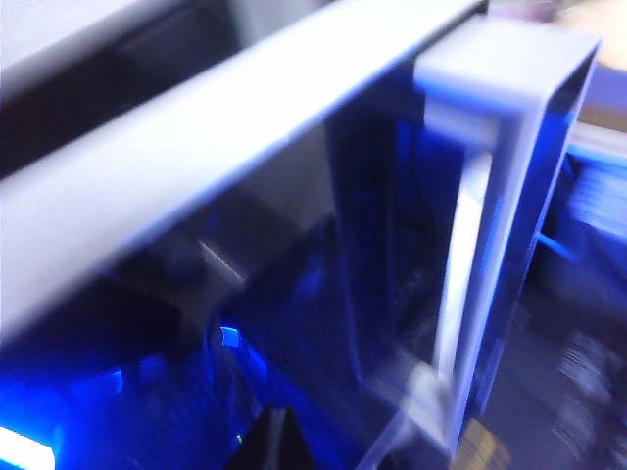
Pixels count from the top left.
how far is the spot at pixel 14,128 from the spot at pixel 82,118 in real life
Options: 2.2 centimeters | 3.3 centimeters | 5.0 centimeters
2.2 centimeters
How far away from the viewer does the spot at pixel 138,70 sit?
Options: 57.1 centimeters | 15.1 centimeters | 29.4 centimeters | 7.8 centimeters
15.1 centimeters
If you stretched a string from the spot at pixel 60,52 straight to the spot at pixel 24,97, how long would it be?
1.7 centimeters
Check whether the distance from the camera to the spot at pixel 56,28 is below 8 centimeters.
Options: No | Yes
No
Tell me the distance from the camera to the spot at pixel 14,128.
Options: 5.9 centimeters | 12.2 centimeters
12.2 centimeters
